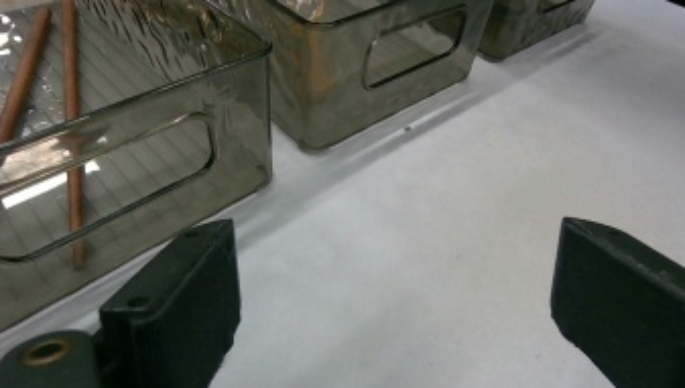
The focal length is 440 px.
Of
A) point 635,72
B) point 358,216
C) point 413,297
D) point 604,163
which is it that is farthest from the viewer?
point 635,72

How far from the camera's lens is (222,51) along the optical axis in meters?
0.215

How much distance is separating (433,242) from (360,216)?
3.9cm

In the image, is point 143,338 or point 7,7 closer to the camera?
point 143,338

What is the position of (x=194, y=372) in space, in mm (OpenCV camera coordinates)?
(-26, 31, 76)

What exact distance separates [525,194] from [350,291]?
12.0 cm

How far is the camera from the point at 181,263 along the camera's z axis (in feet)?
0.260

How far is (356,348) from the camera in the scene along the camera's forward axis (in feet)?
0.574

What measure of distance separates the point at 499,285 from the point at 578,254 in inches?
4.76

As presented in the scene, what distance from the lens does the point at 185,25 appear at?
9.15 inches

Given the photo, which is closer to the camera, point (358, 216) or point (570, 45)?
point (358, 216)

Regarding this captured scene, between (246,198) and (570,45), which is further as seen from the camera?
(570,45)

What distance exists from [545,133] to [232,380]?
241mm

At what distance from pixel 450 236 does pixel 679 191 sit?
0.513 ft

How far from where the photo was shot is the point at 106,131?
149 millimetres

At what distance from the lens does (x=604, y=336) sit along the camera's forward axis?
0.080m

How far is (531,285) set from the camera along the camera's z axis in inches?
7.95

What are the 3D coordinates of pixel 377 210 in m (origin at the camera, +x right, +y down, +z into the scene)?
(0.018, 0.009, 0.228)

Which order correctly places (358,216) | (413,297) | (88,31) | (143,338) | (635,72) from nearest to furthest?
(143,338) → (413,297) → (358,216) → (88,31) → (635,72)

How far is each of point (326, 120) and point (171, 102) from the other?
9.5 cm

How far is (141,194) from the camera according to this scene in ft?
0.723

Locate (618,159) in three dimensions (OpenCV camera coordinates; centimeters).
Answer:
(17.6, -2.2, 27.4)

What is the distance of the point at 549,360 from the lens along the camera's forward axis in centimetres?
17.6
